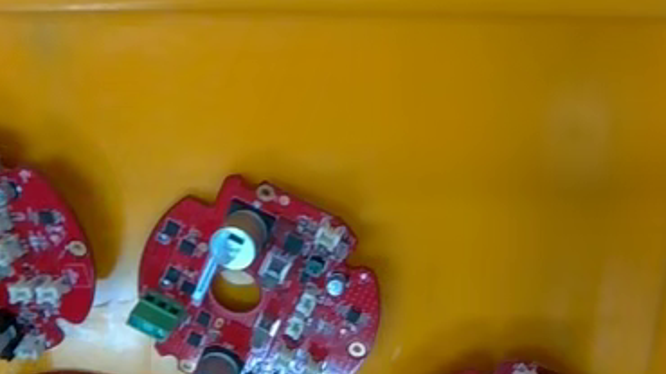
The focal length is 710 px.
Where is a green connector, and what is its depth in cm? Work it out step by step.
Position in the image: (157, 317)
Edge pixels: (138, 305), (175, 326)
Apparent size = √((175 − 138)² + (326 − 305)²) = 43 px
Real size ≈ 1.6 cm
Distance = focal length × real size / apparent size = 710 × 1.6 / 43 = 26.4 cm
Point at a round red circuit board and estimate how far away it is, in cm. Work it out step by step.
Position in the image: (303, 313)
Edge pixels: (157, 342), (354, 248)
Apparent size = √((354 − 157)² + (342 − 248)²) = 218 px
Real size ≈ 8.0 cm
Distance = focal length × real size / apparent size = 710 × 8.0 / 218 = 26.1 cm
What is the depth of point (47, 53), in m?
0.23
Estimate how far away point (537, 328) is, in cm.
28.1
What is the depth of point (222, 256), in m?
0.24
